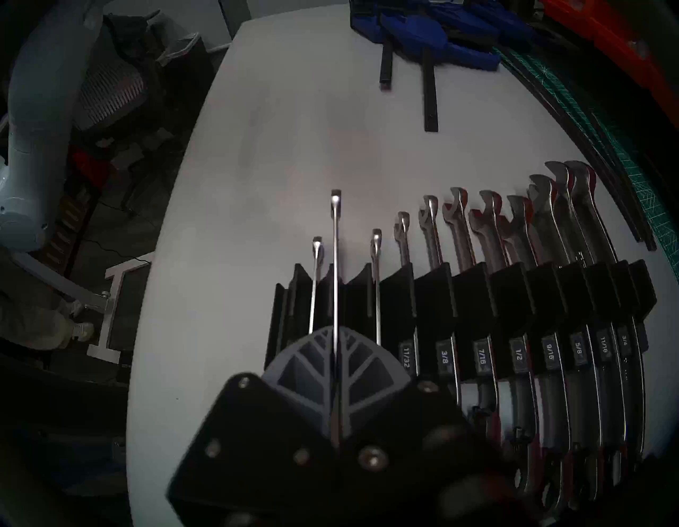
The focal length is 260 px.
How far is the black case seen at [474, 287] from where the picture was taken?
4.7 inches
How far is the spot at pixel [424, 361] from where the picture was taken?
4.7 inches
How far is the spot at pixel [150, 36] from where the picture was taken?
47.6 inches
How far is the spot at pixel [329, 138] from where the picture was taken?
9.3 inches
How far is the spot at pixel [197, 149] from where the picture was taken?
10.0 inches
How far is the spot at pixel [382, 156] from where the picture was taken?
8.6 inches
Would you say the spot at pixel [549, 259] lies more than 10 inches from where the camera is?
no
